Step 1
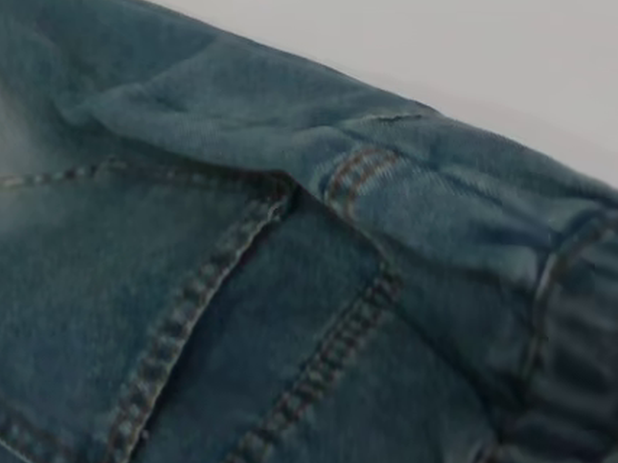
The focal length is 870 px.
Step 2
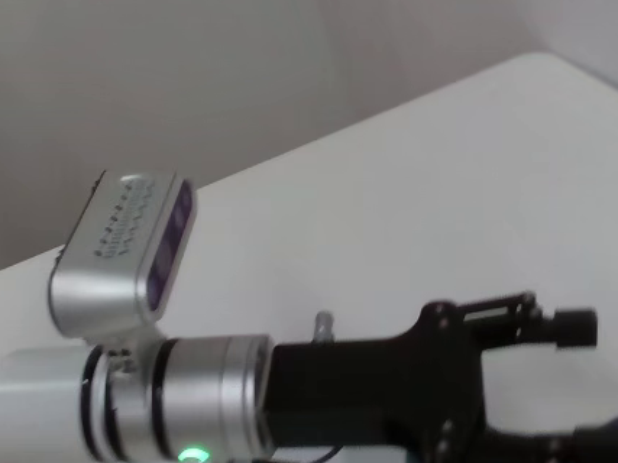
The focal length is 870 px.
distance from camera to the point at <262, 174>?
80.9 centimeters
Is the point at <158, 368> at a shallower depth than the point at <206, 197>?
yes
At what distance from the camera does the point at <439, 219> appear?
66.7 centimeters
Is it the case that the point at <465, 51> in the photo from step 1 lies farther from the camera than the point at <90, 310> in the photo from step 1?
yes
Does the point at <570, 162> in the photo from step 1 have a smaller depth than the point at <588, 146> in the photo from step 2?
yes
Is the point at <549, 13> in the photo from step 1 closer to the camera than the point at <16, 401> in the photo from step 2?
yes
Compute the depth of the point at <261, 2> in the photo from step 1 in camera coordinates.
39.0 centimeters
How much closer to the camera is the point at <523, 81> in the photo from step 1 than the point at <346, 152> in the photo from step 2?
47.7 centimeters
